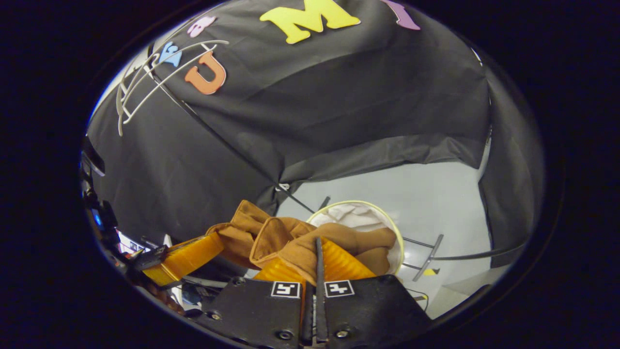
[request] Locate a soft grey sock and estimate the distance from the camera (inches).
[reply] Soft grey sock not found
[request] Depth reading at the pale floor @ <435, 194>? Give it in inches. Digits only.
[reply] 28.7
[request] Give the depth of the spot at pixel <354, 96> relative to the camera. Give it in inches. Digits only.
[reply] 26.7
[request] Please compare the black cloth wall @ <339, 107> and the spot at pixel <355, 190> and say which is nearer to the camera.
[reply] black cloth wall @ <339, 107>
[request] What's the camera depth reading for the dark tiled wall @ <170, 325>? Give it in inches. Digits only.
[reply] Not in the image
